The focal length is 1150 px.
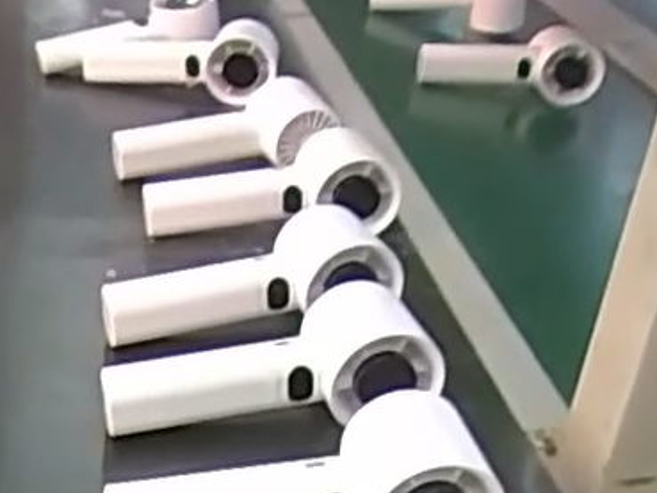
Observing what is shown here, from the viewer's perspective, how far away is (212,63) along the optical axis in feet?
3.131

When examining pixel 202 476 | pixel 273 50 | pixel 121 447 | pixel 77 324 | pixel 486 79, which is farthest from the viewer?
pixel 486 79

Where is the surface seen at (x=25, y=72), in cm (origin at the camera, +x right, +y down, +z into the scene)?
(-26.4, -15.2, 99.2)

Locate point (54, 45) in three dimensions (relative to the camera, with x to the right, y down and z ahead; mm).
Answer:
(-237, -174, 986)

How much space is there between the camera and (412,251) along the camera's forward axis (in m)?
0.727

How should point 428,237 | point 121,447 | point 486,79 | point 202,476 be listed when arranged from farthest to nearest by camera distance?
point 486,79, point 428,237, point 121,447, point 202,476

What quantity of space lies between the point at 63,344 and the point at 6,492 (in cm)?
11.3

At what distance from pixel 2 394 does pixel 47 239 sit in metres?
0.194

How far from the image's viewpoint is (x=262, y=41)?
98.0 centimetres

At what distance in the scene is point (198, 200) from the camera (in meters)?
0.722

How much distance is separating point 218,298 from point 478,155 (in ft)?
1.770

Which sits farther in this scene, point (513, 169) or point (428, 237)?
point (513, 169)

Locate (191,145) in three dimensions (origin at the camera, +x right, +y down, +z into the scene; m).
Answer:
(-0.098, -0.072, 0.818)

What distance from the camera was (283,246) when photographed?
0.631m

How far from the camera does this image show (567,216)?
44.66 inches

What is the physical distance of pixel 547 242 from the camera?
115.2 cm

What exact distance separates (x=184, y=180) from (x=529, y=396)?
250 mm

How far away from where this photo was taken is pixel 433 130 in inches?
42.59

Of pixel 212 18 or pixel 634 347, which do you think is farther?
pixel 212 18

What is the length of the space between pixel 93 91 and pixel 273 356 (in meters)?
0.521

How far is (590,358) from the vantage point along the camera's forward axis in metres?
0.498

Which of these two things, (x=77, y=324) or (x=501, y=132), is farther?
(x=501, y=132)
